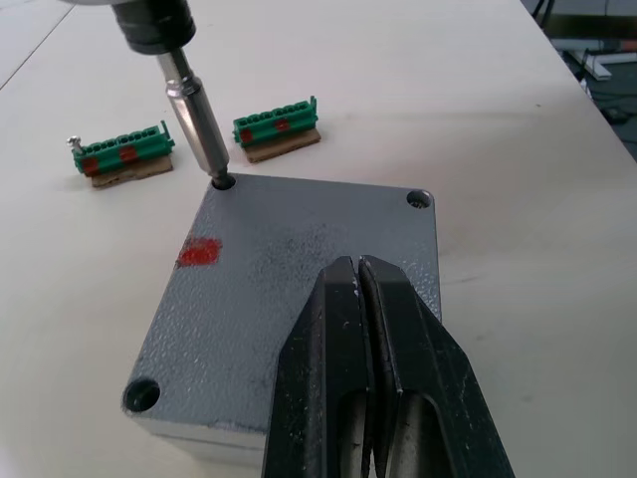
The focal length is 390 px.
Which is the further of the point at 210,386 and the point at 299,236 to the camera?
the point at 299,236

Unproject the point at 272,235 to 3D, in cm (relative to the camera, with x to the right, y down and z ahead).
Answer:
(-1.3, -0.1, 11.0)

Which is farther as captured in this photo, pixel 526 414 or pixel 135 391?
pixel 526 414

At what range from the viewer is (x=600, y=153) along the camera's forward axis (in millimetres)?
211

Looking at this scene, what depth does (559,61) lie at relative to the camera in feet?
0.890

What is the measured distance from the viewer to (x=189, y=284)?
0.101m

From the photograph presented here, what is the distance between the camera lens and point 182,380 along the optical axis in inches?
3.43

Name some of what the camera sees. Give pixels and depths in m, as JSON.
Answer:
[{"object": "lid", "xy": [298, 290], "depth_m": 0.100}]

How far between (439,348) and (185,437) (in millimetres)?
67

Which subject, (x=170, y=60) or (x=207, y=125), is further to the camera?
(x=207, y=125)

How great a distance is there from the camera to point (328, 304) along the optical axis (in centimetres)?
8.0

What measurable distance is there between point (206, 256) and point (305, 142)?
0.125m

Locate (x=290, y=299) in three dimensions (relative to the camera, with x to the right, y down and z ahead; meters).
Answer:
(-0.007, 0.015, 0.099)

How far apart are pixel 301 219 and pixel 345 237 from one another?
0.014 metres

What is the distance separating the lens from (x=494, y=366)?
0.454ft

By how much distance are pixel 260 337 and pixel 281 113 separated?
0.149 metres

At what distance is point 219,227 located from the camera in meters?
0.112

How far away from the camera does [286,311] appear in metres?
0.096
